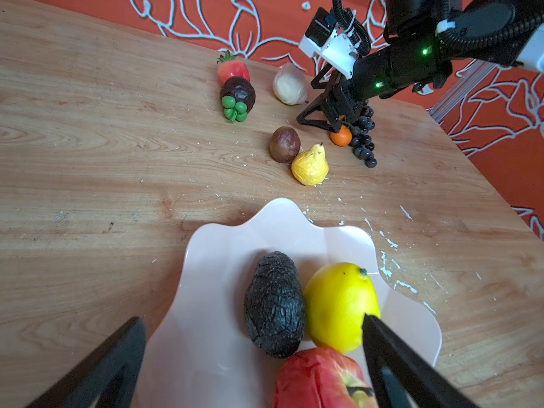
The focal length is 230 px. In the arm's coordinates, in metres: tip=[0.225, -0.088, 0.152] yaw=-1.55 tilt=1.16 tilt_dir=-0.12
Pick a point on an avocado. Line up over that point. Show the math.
Avocado: pixel (273, 304)
Where the gripper would land: (205, 360)
Error right in the picture ≈ 0.047 m
Error up in the picture ≈ 0.034 m
Picture right, in the arm's axes = (cos(yaw), sin(yaw)) = (cos(-1.55), sin(-1.55)) = (0.021, -1.000)
Picture up, in the arm's axes = (-sin(yaw), cos(yaw)) = (1.000, 0.021)
Move = error right · picture right + error up · picture up = 0.047 · (0.021, -1.000) + 0.034 · (1.000, 0.021) = (0.035, -0.046) m
Target = tip + move = (0.225, -0.088) + (0.035, -0.046) = (0.260, -0.134) m
Distance to move = √(0.035² + (-0.046)²) = 0.058 m
Lined up before moving (within 0.02 m)? 0.058 ≥ 0.02, so no
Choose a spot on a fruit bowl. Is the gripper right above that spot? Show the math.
Fruit bowl: pixel (220, 283)
Where the gripper would land: (205, 360)
Error right in the picture ≈ 0.007 m
Error up in the picture ≈ 0.058 m
Picture right, in the arm's axes = (cos(yaw), sin(yaw)) = (cos(-1.55), sin(-1.55)) = (0.021, -1.000)
Picture up, in the arm's axes = (-sin(yaw), cos(yaw)) = (1.000, 0.021)
Move = error right · picture right + error up · picture up = 0.007 · (0.021, -1.000) + 0.058 · (1.000, 0.021) = (0.058, -0.006) m
Target = tip + move = (0.225, -0.088) + (0.058, -0.006) = (0.283, -0.094) m
Distance to move = √(0.058² + (-0.006)²) = 0.058 m
Lined up (within 0.02 m)? 0.058 ≥ 0.02, so no
